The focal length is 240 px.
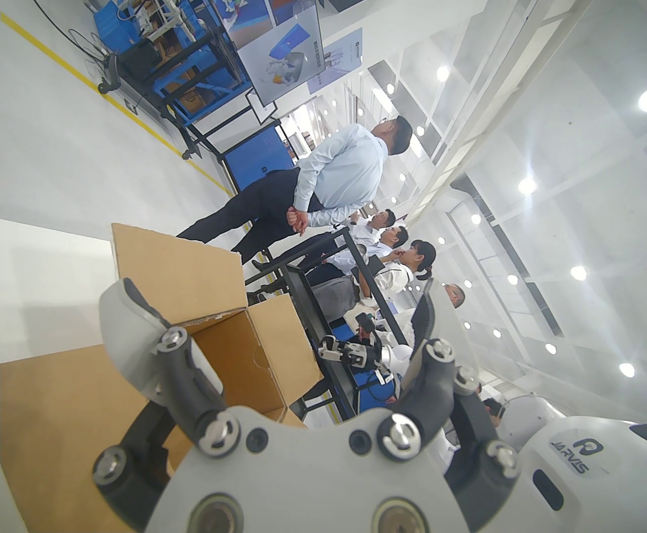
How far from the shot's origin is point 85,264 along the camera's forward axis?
0.393 metres

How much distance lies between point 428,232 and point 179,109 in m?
6.342

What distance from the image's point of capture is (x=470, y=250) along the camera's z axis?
609.4 centimetres

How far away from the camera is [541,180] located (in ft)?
13.154

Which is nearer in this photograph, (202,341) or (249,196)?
(202,341)

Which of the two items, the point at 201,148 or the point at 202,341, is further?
the point at 201,148

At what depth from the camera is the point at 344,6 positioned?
2.579m

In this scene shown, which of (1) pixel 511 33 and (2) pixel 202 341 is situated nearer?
(2) pixel 202 341

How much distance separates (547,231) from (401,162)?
342.4cm

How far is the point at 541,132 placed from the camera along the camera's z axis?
12.326 ft

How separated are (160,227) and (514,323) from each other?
720.6cm

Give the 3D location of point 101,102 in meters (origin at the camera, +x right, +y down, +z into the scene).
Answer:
(-1.480, -1.200, 1.588)

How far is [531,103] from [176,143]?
5.465m

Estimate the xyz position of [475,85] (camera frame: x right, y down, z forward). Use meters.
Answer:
(2.867, -3.206, 3.928)

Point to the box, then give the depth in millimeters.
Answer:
[242, 348], 510 millimeters

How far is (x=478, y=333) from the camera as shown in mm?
5969

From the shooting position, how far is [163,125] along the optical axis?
236.3 cm

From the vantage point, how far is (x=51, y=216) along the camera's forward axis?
37.31 inches
